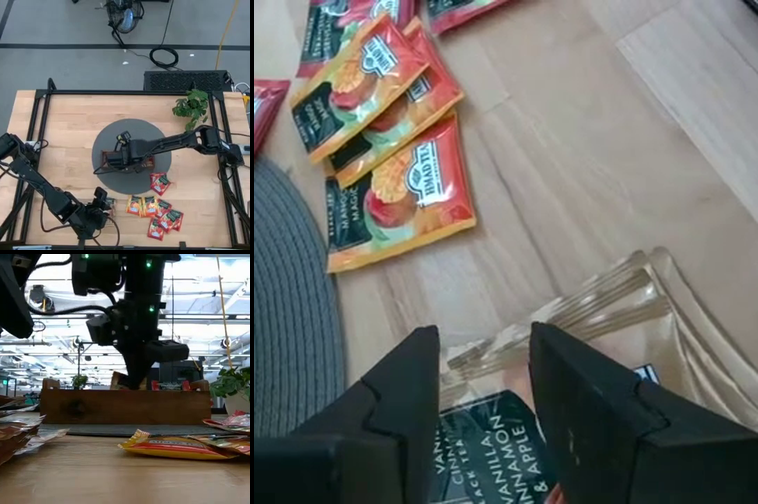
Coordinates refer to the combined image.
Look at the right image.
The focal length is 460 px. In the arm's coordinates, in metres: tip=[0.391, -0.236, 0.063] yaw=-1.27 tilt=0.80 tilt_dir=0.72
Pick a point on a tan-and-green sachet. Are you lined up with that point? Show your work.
Tan-and-green sachet: at (479, 437)
Spot straight below the gripper: (539, 368)
Gap right in the picture: about -0.022 m
Gap up in the picture: about -0.025 m
Picture right, in the arm's axes = (cos(yaw), sin(yaw)) = (cos(-1.27), sin(-1.27)) = (0.296, -0.955)
Picture up, in the arm's axes = (-sin(yaw), cos(yaw)) = (0.955, 0.296)
Move = gap right * picture right + gap up * picture up = -0.022 * (0.296, -0.955) + (-0.025) * (0.955, 0.296) = (-0.030, 0.014) m
Goal = tip + move = (0.391, -0.236) + (-0.030, 0.014) = (0.361, -0.222) m
Length of the move = sqrt((-0.030)^2 + 0.014^2) = 0.033 m
Lined up (within 0.02 m)? 0.033 >= 0.02, so no
